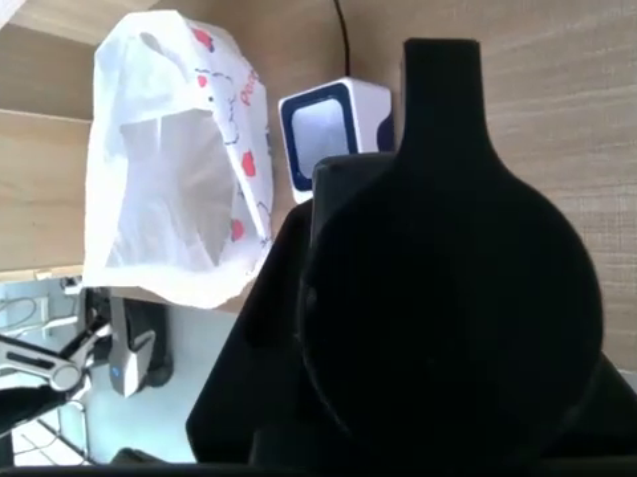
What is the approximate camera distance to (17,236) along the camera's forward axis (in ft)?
2.579

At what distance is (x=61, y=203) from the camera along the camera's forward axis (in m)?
0.829

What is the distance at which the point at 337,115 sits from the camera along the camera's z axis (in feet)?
1.267

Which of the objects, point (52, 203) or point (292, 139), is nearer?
point (292, 139)

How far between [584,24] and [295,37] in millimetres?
312

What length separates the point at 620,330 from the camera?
300 mm

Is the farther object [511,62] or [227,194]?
[227,194]

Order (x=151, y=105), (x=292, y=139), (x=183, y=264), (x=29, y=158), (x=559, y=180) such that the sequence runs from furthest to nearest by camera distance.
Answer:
1. (x=29, y=158)
2. (x=183, y=264)
3. (x=151, y=105)
4. (x=292, y=139)
5. (x=559, y=180)

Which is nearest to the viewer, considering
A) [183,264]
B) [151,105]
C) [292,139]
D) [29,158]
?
[292,139]

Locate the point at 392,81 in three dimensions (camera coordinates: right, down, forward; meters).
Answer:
(0.073, -0.155, 0.420)

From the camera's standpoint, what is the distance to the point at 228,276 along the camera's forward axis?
0.501 metres

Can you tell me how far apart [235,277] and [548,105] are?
1.177 ft

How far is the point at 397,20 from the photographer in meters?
0.415

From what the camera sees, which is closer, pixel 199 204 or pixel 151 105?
pixel 151 105

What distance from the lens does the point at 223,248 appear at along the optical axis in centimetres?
60.2

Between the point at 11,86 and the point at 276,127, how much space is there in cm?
50.9

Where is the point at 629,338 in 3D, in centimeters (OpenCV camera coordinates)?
(22.6, 7.3, 29.6)

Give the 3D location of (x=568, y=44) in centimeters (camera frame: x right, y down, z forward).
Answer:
(19.1, -14.9, 31.4)

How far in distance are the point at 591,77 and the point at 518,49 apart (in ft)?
0.205

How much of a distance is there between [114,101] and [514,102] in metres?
0.410

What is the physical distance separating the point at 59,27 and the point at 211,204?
1.452ft

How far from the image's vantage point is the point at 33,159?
2.593 feet

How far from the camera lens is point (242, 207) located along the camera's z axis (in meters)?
0.571
